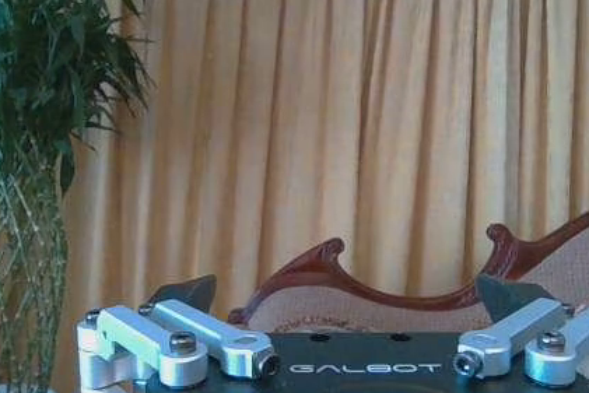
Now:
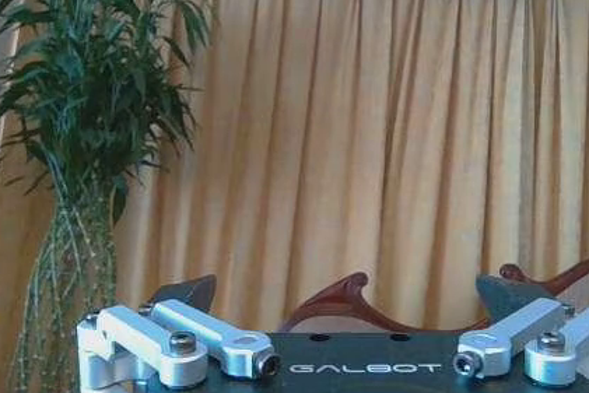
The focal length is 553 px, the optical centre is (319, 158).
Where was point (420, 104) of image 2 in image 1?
[398, 54]
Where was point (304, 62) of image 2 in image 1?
[270, 11]
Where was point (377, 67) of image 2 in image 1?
[350, 15]
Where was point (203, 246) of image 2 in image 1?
[167, 215]
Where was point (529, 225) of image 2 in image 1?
[515, 182]
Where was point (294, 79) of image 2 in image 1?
[260, 30]
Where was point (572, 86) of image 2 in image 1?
[560, 31]
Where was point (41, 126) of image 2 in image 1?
out of view
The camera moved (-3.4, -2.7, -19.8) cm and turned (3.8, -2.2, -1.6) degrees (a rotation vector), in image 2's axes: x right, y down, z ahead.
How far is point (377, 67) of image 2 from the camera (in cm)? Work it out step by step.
In image 1: (350, 15)
Lens distortion: small
With the camera's turn undone = (350, 15) rotated by (-3.8, 2.2, 1.6) degrees = (374, 54)
Disparity in y = 54 - 67 = -13 px
Pixels from centre = 54 - 158 = -104 px
Depth = (focal length * move down - pixels from centre * move ahead) / disparity = (553 * (-2.7) - (-104) * (-19.8)) / (-13) = (-1493.1 - 2059.2) / (-13) = -3552.3 / (-13) = 273.3 cm
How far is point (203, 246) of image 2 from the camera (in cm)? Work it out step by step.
In image 1: (167, 215)
Lens distortion: small
With the camera's turn undone = (167, 215) rotated by (-3.8, 2.2, 1.6) degrees = (186, 248)
Disparity in x = 186 - 203 = -17 px
Pixels from centre = 186 - 319 = -133 px
Depth = (focal length * move right - pixels from centre * move ahead) / disparity = (553 * (-3.4) - (-133) * (-19.8)) / (-17) = (-1880.2 - 2633.4) / (-17) = -4513.6 / (-17) = 265.5 cm
